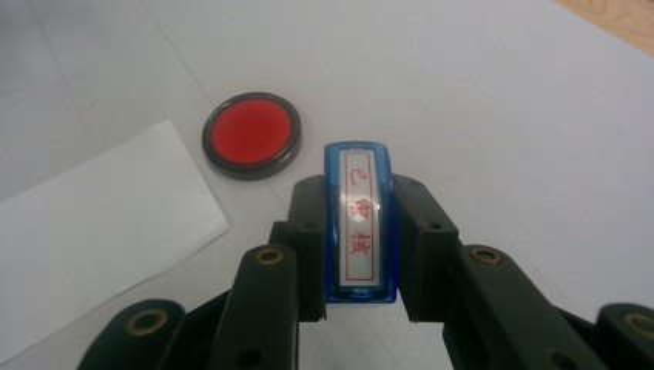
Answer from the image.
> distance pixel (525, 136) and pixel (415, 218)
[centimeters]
19.5 cm
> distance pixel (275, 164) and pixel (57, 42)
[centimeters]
26.0 cm
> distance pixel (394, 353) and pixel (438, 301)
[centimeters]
11.2 cm
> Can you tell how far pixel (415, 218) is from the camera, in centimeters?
8.0 cm
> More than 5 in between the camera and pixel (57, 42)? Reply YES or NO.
YES
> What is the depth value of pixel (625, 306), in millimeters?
60 mm
